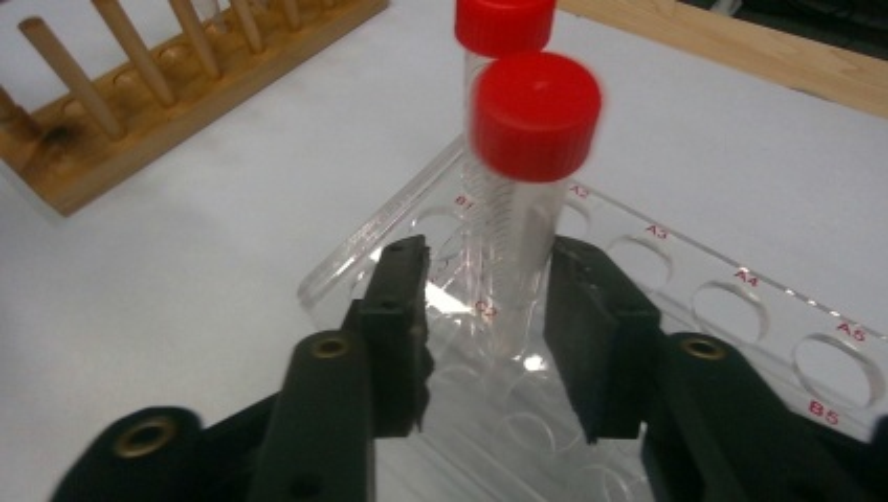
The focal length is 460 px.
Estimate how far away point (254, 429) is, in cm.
6.6
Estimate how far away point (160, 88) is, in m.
0.234
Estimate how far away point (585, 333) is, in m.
0.082
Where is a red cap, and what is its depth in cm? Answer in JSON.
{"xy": [537, 95], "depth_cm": 7.0}
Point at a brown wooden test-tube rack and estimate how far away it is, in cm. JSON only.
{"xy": [76, 145], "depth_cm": 22.9}
